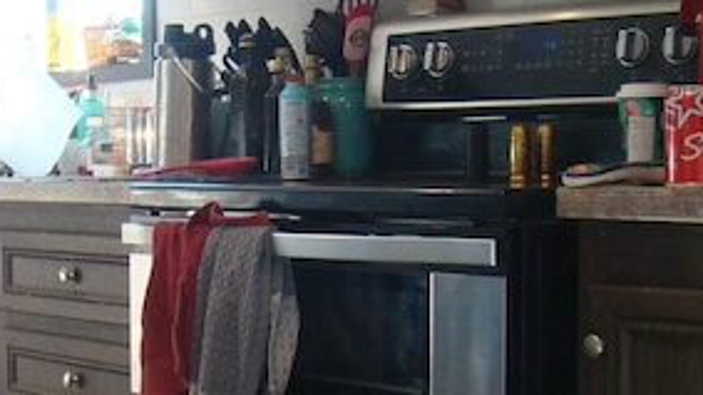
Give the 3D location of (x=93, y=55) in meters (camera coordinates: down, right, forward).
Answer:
(-0.34, -0.62, 3.48)

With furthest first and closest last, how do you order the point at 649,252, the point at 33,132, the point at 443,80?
1. the point at 33,132
2. the point at 443,80
3. the point at 649,252

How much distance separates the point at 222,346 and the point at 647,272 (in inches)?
24.6

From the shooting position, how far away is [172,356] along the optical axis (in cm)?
219

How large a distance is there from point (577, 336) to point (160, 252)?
0.65 m

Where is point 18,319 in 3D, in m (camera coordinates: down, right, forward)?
(0.23, -0.62, 2.71)

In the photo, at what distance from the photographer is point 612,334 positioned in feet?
6.18

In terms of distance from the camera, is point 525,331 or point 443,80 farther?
point 443,80

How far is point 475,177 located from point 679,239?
524mm

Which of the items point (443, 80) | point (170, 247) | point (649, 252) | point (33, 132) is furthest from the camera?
point (33, 132)

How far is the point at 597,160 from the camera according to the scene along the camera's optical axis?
95.0 inches

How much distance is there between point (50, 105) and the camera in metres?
3.23

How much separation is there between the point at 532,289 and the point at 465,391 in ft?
0.53

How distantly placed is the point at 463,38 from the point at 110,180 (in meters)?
0.66

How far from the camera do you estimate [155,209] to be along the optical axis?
2.34 metres

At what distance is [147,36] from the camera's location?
331cm

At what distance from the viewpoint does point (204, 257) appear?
7.01 ft

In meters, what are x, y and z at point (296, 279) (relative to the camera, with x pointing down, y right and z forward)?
(0.12, -0.08, 2.14)

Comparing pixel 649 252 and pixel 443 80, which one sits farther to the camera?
pixel 443 80

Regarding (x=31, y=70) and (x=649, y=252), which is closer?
(x=649, y=252)

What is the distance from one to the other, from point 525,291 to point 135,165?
1.42m

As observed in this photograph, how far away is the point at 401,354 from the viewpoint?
6.62 ft

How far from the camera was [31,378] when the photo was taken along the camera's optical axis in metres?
2.69
